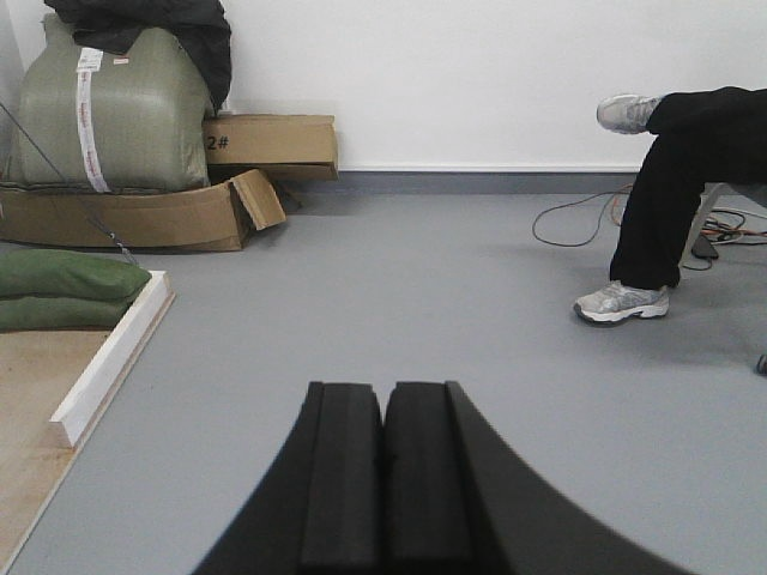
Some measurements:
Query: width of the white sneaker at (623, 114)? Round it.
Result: Somewhere near 10 cm.
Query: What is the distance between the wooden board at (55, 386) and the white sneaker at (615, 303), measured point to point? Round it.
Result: ~150 cm
